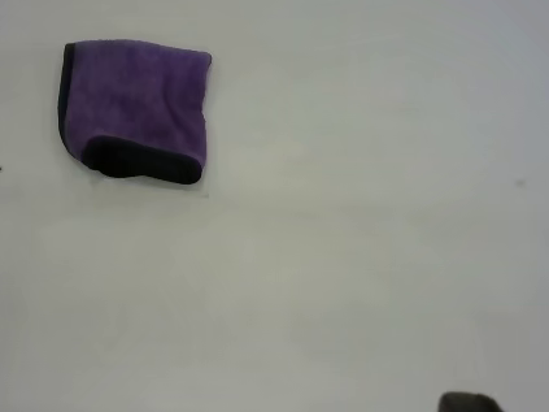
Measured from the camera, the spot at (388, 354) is 49.7 cm away.
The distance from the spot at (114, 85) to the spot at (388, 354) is 28.5 cm.
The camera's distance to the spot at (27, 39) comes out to 62.4 cm.
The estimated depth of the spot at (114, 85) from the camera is 59.7 cm.
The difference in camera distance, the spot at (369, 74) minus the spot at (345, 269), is 9.0 cm.
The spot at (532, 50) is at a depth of 63.7 cm.
